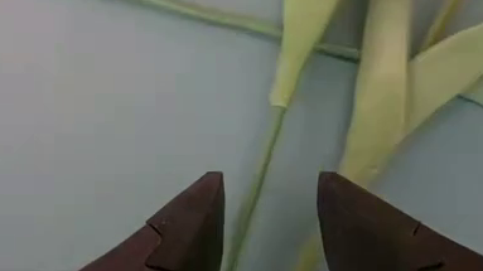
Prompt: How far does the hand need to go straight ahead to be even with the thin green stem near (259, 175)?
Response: 16 millimetres.

